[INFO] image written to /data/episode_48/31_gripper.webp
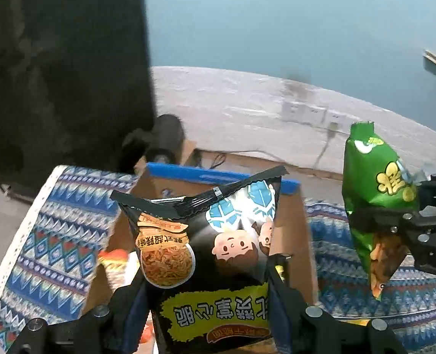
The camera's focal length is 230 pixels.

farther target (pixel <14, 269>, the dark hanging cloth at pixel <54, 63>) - The dark hanging cloth at pixel <54, 63>.
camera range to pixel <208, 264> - 9 centimetres.
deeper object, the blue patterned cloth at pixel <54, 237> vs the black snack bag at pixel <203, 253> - The blue patterned cloth.
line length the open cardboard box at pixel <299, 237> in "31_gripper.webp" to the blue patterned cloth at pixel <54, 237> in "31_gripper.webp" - 41 centimetres.
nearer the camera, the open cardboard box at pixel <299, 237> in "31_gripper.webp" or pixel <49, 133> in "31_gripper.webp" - The open cardboard box at pixel <299, 237> in "31_gripper.webp".
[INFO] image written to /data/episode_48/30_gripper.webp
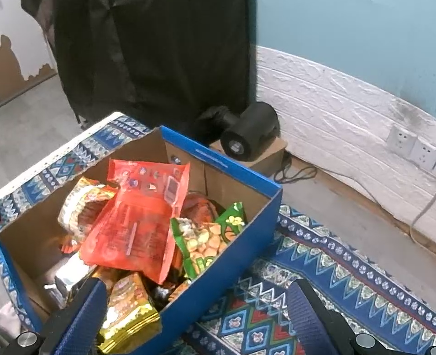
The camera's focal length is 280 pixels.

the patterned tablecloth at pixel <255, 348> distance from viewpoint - 27 centimetres.
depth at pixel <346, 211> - 90 centimetres.
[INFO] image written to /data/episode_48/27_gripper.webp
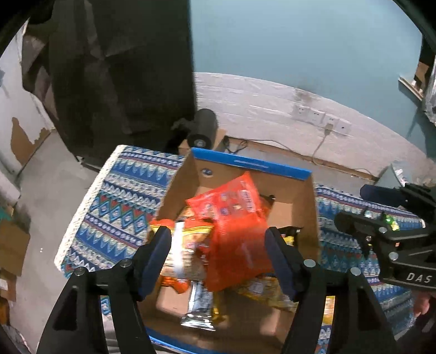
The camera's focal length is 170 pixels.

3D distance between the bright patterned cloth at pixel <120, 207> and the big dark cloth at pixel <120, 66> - 37 centimetres.
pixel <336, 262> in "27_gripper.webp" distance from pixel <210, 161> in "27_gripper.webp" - 33 centimetres.
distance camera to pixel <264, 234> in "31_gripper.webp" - 9 centimetres.
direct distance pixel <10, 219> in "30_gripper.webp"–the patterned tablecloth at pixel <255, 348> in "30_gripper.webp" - 50 centimetres.
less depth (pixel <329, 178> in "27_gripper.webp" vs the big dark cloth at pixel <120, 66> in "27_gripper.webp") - The big dark cloth at pixel <120, 66> in "27_gripper.webp".
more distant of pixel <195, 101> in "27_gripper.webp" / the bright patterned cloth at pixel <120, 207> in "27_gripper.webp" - Pixel <195, 101> in "27_gripper.webp".
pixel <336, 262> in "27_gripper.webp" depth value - 26 centimetres.
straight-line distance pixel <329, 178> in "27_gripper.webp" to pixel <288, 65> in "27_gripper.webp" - 67 centimetres.
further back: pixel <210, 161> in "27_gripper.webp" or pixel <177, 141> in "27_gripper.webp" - Pixel <177, 141> in "27_gripper.webp".
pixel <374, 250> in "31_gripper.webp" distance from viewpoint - 14 centimetres.
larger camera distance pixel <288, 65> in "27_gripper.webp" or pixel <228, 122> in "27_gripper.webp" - Pixel <228, 122> in "27_gripper.webp".
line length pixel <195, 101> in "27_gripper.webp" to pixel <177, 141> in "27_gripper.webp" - 24 centimetres.
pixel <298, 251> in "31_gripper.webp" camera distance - 27 centimetres.
